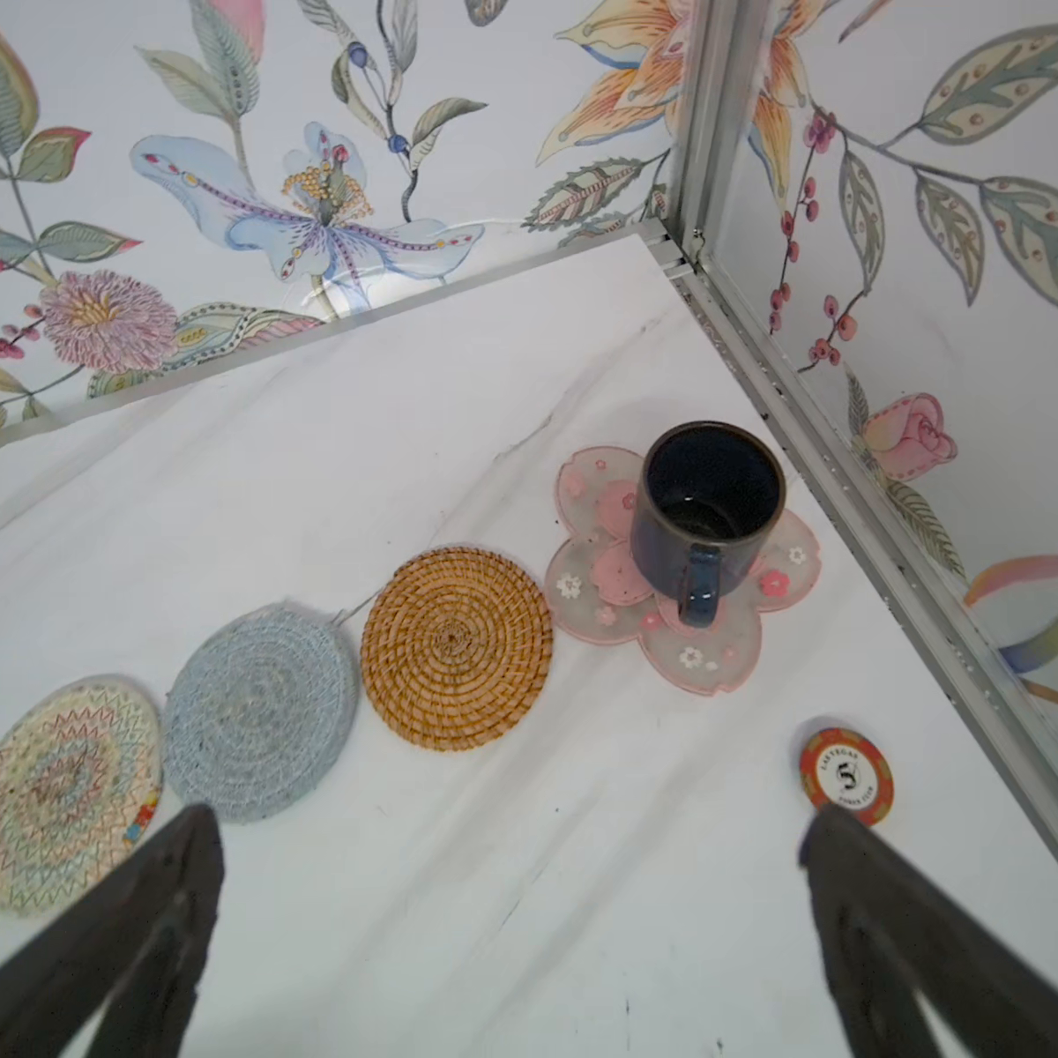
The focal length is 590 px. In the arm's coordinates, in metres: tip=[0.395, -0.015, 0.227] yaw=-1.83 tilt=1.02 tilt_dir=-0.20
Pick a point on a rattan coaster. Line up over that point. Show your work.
Rattan coaster: at (458, 646)
Spot straight below the gripper: (549, 871)
Offset right in the image ≈ -0.044 m
Offset up in the image ≈ 0.101 m
Image right, in the arm's axes = (cos(yaw), sin(yaw)) = (cos(-1.83), sin(-1.83)) = (-0.256, -0.967)
Image up, in the arm's axes = (-sin(yaw), cos(yaw)) = (0.967, -0.256)
Move = offset right × image right + offset up × image up = -0.044 × (-0.256, -0.967) + 0.101 × (0.967, -0.256) = (0.109, 0.017) m
Target = tip + move = (0.395, -0.015) + (0.109, 0.017) = (0.504, 0.002) m
Length of the move = √(0.109² + 0.017²) = 0.110 m
Lined up before moving (within 0.02 m)? 0.110 ≥ 0.02, so no
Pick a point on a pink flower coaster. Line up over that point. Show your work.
Pink flower coaster: at (716, 655)
Spot straight below the gripper: (549, 871)
Offset right in the image ≈ 0.094 m
Offset up in the image ≈ 0.091 m
Image right, in the arm's axes = (cos(yaw), sin(yaw)) = (cos(-1.83), sin(-1.83)) = (-0.256, -0.967)
Image up, in the arm's axes = (-sin(yaw), cos(yaw)) = (0.967, -0.256)
Move = offset right × image right + offset up × image up = 0.094 × (-0.256, -0.967) + 0.091 × (0.967, -0.256) = (0.064, -0.114) m
Target = tip + move = (0.395, -0.015) + (0.064, -0.114) = (0.459, -0.129) m
Length of the move = √(0.064² + (-0.114)²) = 0.131 m
Lined up before moving (within 0.02 m)? 0.131 ≥ 0.02, so no
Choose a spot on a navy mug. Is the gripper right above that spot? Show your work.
Navy mug: at (703, 512)
Spot straight below the gripper: (549, 871)
Offset right in the image ≈ 0.096 m
Offset up in the image ≈ 0.161 m
Image right, in the arm's axes = (cos(yaw), sin(yaw)) = (cos(-1.83), sin(-1.83)) = (-0.256, -0.967)
Image up, in the arm's axes = (-sin(yaw), cos(yaw)) = (0.967, -0.256)
Move = offset right × image right + offset up × image up = 0.096 × (-0.256, -0.967) + 0.161 × (0.967, -0.256) = (0.131, -0.134) m
Target = tip + move = (0.395, -0.015) + (0.131, -0.134) = (0.526, -0.149) m
Length of the move = √(0.131² + (-0.134)²) = 0.187 m
Lined up (within 0.02 m)? 0.187 ≥ 0.02, so no
